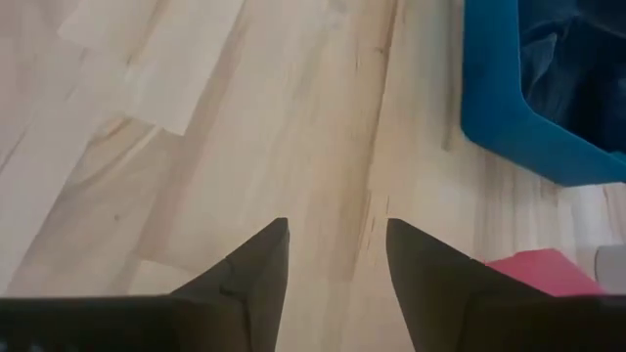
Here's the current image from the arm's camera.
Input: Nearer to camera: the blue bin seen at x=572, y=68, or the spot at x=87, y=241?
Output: The spot at x=87, y=241
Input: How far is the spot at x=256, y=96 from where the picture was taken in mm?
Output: About 236 millimetres
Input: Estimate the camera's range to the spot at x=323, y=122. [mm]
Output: About 252 millimetres
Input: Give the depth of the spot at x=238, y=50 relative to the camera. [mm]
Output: About 241 millimetres
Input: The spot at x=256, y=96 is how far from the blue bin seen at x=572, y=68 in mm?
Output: About 318 millimetres
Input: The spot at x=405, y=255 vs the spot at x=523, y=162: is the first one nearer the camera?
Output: Yes
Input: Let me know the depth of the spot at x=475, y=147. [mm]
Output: About 314 millimetres
